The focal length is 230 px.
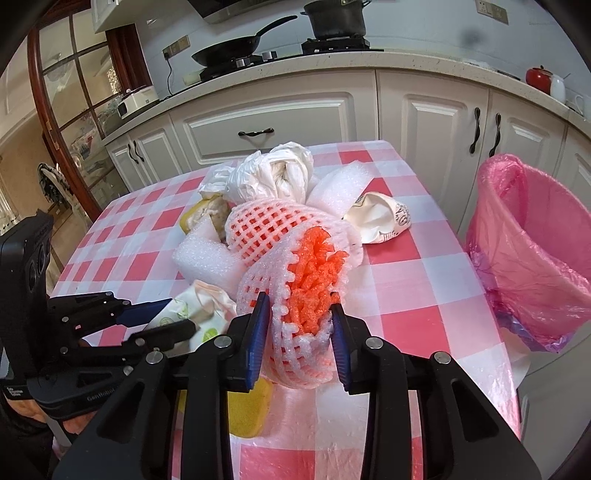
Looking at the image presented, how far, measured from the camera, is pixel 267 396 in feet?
0.424

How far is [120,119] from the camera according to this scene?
94.5 centimetres

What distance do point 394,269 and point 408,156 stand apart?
1.522ft

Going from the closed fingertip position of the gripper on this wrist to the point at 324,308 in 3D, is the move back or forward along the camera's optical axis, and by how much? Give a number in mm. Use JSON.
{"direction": "back", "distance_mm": 20}

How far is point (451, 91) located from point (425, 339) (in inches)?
21.41

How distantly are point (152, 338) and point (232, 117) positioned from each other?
2.271 ft

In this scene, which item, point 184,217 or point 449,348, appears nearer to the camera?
point 449,348

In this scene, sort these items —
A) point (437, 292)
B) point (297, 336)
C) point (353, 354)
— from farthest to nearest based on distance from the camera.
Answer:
point (437, 292), point (297, 336), point (353, 354)

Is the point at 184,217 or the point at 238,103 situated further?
the point at 238,103

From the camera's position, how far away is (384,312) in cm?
18.4

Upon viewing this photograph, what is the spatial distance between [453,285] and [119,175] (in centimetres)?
175.0

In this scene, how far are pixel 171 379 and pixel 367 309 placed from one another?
0.547ft

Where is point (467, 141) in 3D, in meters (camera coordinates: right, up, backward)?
(0.440, 0.266, -0.421)

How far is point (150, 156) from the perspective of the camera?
2.904 feet

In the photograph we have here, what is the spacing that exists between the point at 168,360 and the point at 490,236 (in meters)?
0.269

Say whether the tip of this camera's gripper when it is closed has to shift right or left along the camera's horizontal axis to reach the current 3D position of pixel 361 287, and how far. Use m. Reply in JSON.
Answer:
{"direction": "right", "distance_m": 0.059}

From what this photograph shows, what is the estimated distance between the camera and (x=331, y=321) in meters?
0.106

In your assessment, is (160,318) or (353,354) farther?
(160,318)

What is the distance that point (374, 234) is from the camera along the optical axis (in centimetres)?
21.5

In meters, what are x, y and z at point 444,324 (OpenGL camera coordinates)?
(0.129, -0.071, -0.161)

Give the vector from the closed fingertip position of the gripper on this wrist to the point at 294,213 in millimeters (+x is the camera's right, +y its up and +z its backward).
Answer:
(-3, 61, -52)

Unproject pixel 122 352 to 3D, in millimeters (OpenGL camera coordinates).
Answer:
(-108, -67, -97)

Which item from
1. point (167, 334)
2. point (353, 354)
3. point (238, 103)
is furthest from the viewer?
point (238, 103)

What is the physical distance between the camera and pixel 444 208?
0.598 meters

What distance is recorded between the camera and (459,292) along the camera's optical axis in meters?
0.176

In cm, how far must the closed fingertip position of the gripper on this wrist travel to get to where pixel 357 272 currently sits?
10.7

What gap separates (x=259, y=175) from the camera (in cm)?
20.2
